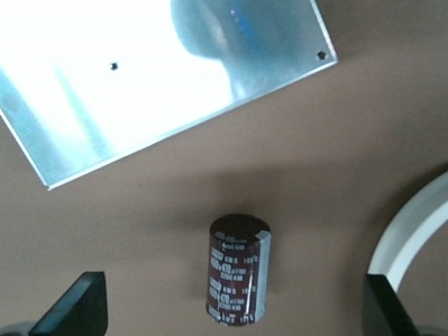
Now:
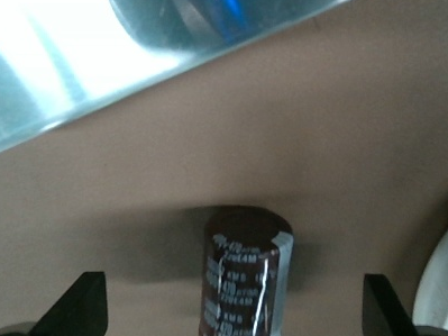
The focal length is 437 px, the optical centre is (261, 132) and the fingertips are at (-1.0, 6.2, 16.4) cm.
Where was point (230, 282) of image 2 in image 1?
[227, 264]
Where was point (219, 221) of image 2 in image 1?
[219, 224]
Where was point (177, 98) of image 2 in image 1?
[190, 139]
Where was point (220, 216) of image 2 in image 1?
[220, 221]
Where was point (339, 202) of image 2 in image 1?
[305, 209]
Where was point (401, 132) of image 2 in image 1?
[345, 160]
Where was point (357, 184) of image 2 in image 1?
[317, 196]
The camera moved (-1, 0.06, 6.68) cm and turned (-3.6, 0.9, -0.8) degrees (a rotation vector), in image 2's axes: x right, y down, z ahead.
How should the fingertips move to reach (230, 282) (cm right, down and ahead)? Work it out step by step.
Match in image 1: (227, 264)
Lens distortion: small
Without the rotation = (227, 264) rotated by (3.6, -0.9, 0.8) degrees = (219, 234)
Shift in y = 234 − 282 = -48 px
Pixels from centre = 234 − 132 = 102 px
Depth = (focal length × move down − pixels from centre × move ahead) / shift = (437 × 0.06 − 102 × 6.68) / (-48) = (26.22 − 681.36) / (-48) = -655.14 / (-48) = 13.6 cm
Right of the camera = (x − centre x) × depth / focal length = (230 − 261) × 13.6 / 437 = -1.0 cm
Down from the camera = (y − centre y) × depth / focal length = (282 − 132) × 13.6 / 437 = 4.7 cm
From the fingertips = (right, down, depth) − fingertips = (-1.0, 4.7, 13.6) − (-1.0, 6.2, 16.4) = (0.0, -1.5, -2.8) cm
Would closing now pinch that exact spot? maybe
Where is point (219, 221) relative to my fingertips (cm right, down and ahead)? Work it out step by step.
Match in image 1: (219, 224)
Lens distortion: small
Without the rotation = (219, 224) rotated by (3.6, -0.9, 0.8) degrees = (211, 195)
Shift in y = 195 − 221 = -26 px
Pixels from centre = 195 − 132 = 63 px
Depth = (focal length × move down − pixels from centre × move ahead) / shift = (437 × 0.06 − 63 × 6.68) / (-26) = (26.22 − 420.84) / (-26) = -394.62 / (-26) = 15.2 cm
Right of the camera = (x − centre x) × depth / focal length = (219 − 261) × 15.2 / 437 = -1.5 cm
Down from the camera = (y − centre y) × depth / focal length = (221 − 132) × 15.2 / 437 = 3.1 cm
From the fingertips = (right, down, depth) − fingertips = (-1.5, 3.1, 15.2) − (-1.0, 6.2, 16.4) = (-0.5, -3.1, -1.2) cm
Would closing now pinch that exact spot? no
